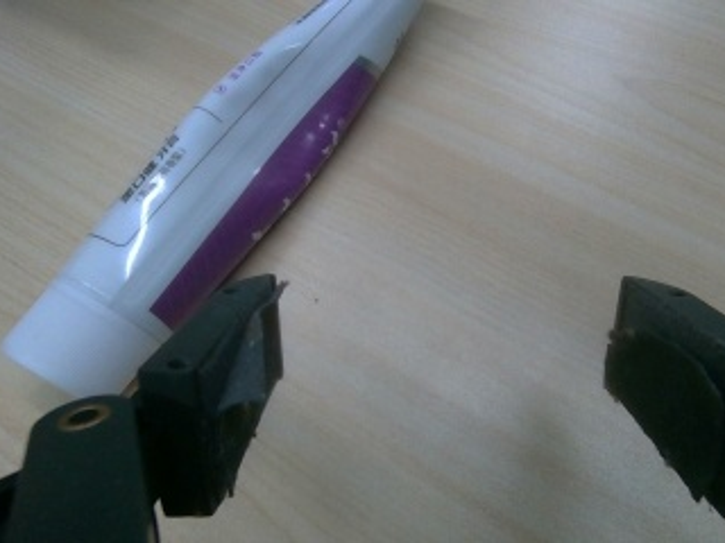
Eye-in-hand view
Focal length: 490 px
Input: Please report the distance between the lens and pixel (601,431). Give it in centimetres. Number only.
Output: 12.1
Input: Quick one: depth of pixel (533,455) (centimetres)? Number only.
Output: 12.0
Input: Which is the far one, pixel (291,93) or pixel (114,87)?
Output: pixel (114,87)
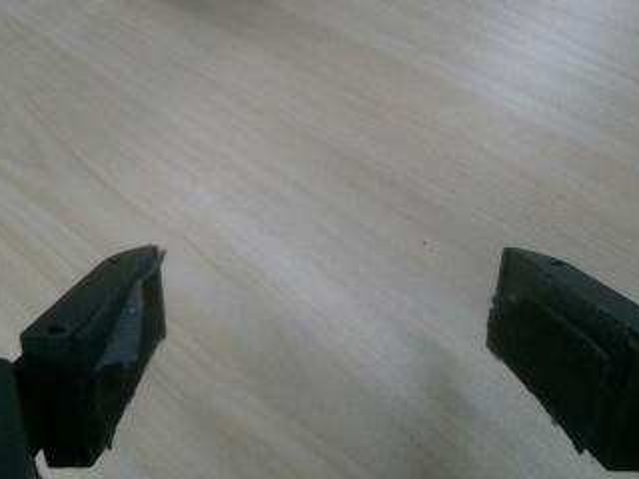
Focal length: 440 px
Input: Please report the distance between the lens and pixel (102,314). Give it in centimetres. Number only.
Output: 6.7
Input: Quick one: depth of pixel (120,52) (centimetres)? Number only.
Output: 19.2
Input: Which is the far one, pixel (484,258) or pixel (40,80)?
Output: pixel (40,80)
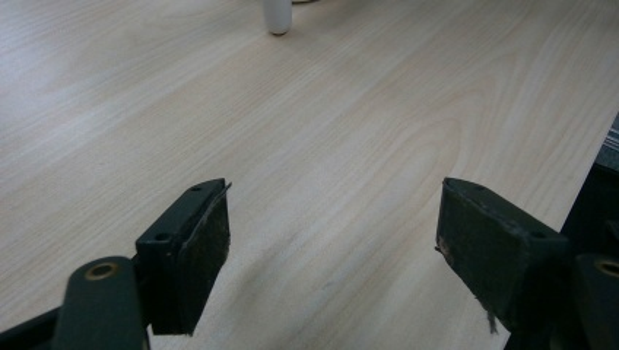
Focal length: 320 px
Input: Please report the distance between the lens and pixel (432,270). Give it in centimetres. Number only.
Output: 12.5
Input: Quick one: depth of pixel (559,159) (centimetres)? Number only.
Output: 15.6
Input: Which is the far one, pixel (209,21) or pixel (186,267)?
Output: pixel (209,21)
